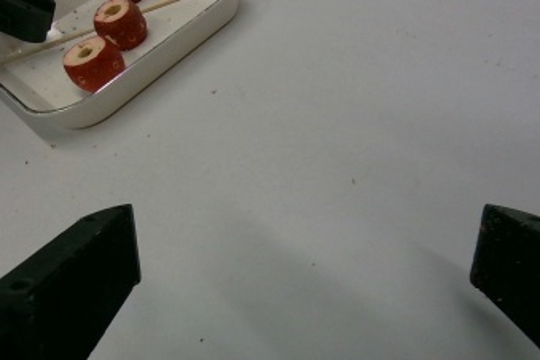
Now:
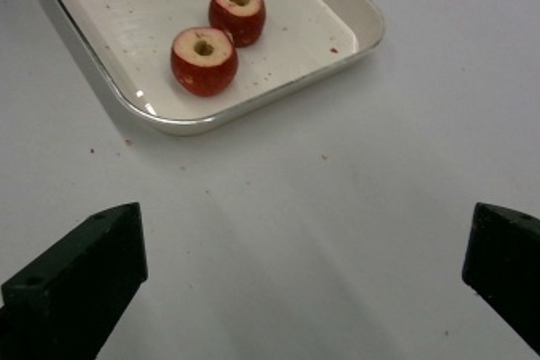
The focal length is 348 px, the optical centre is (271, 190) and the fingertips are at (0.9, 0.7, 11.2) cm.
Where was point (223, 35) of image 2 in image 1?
[100, 38]
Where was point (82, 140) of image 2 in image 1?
[16, 156]
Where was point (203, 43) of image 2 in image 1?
[84, 50]
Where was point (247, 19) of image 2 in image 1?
[121, 21]
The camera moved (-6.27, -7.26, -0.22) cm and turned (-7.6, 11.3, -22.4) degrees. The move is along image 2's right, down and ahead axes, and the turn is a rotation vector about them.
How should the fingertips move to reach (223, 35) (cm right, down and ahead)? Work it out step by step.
In image 1: (100, 38)
Lens distortion: small
With the camera's turn undone = (100, 38) rotated by (7.6, -11.3, 22.4) degrees = (86, -124)
Parallax in y = -124 - 35 = -159 px
Pixels from centre = -124 - 190 = -314 px
Depth = (focal length * move down - pixels from centre * move ahead) / parallax = (348 * (-7.26) - (-314) * (-0.22)) / (-159) = (-2526.48 - 69.08) / (-159) = -2595.56 / (-159) = 16.3 cm
Right of the camera = (x - centre x) * depth / focal length = (223 - 271) * 16.3 / 348 = -2.2 cm
Down from the camera = (y - centre y) * depth / focal length = (35 - 190) * 16.3 / 348 = -7.3 cm
Offset = (right, down, depth) - fingertips = (-2.2, -7.3, 16.3) - (0.9, 0.7, 11.2) = (-3.1, -8.0, 5.1) cm
Between the fingers? no
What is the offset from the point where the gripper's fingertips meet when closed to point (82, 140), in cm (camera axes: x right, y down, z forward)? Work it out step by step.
In image 1: (16, 156)
Lens distortion: small
With the camera's turn undone = (16, 156) rotated by (7.6, -11.3, 22.4) degrees = (-71, -36)
Parallax in y = -36 - 140 = -176 px
Pixels from centre = -36 - 190 = -226 px
Depth = (focal length * move down - pixels from centre * move ahead) / parallax = (348 * (-7.26) - (-226) * (-0.22)) / (-176) = (-2526.48 - 49.72) / (-176) = -2576.2 / (-176) = 14.6 cm
Right of the camera = (x - centre x) * depth / focal length = (82 - 271) * 14.6 / 348 = -7.9 cm
Down from the camera = (y - centre y) * depth / focal length = (140 - 190) * 14.6 / 348 = -2.1 cm
Offset = (right, down, depth) - fingertips = (-7.9, -2.1, 14.6) - (0.9, 0.7, 11.2) = (-8.8, -2.8, 3.4) cm
Between the fingers? no
